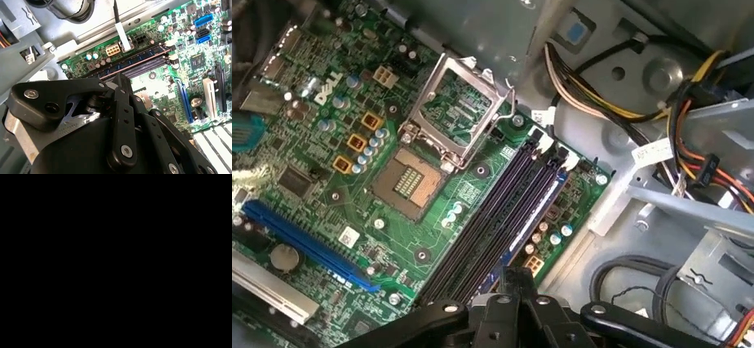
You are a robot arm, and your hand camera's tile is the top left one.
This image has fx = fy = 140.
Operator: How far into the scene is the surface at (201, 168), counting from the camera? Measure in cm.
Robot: About 7.8 cm from the camera.
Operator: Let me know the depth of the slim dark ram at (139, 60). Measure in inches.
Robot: The camera is 7.3 in from the slim dark ram at (139, 60).
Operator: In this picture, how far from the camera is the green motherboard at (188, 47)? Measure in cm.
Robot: I'd say 21.2 cm.
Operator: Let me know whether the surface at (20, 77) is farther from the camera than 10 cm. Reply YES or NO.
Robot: YES
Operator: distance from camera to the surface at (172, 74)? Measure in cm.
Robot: Looks like 23.2 cm.
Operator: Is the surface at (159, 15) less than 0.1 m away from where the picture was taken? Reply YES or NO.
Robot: NO
